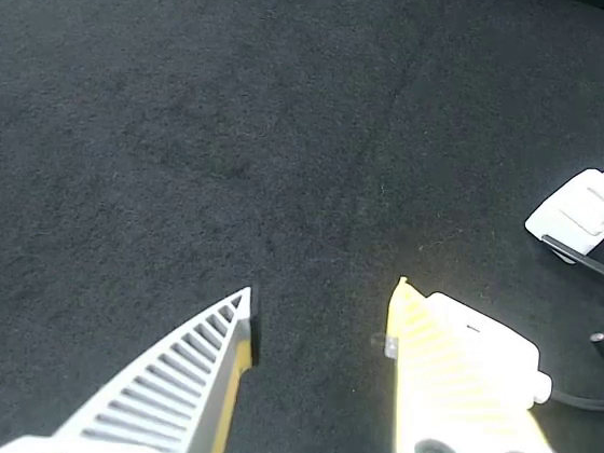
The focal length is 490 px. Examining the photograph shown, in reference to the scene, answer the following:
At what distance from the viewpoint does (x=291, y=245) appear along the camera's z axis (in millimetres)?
231

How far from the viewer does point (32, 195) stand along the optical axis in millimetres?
229

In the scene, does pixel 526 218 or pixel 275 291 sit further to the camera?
pixel 526 218

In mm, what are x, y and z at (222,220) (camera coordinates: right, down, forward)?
(-38, -3, 234)

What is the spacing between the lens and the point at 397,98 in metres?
0.293

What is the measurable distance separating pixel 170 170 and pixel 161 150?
0.048 feet

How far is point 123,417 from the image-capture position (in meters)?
0.077

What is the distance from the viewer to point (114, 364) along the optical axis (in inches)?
7.64

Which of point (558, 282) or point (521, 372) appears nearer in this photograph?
point (521, 372)

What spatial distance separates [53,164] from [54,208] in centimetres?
2.7

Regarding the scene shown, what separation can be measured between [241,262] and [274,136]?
7.9cm

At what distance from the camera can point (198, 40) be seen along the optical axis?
30.1 centimetres

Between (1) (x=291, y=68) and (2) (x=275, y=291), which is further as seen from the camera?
(1) (x=291, y=68)

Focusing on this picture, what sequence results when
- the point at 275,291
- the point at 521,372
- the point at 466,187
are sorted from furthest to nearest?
the point at 466,187
the point at 275,291
the point at 521,372

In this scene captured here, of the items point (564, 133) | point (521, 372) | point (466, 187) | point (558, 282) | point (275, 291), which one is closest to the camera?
point (521, 372)

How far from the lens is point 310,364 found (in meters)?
0.203

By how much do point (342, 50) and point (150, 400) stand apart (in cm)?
27.4

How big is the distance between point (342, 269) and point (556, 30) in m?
0.253

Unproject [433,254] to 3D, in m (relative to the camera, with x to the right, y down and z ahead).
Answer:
(0.063, 0.013, 0.238)

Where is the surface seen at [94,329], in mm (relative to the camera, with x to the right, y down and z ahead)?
(-85, 42, 200)

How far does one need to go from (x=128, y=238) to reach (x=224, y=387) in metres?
0.147

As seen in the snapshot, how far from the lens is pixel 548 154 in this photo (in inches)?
11.12

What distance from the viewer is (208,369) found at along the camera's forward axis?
91 millimetres
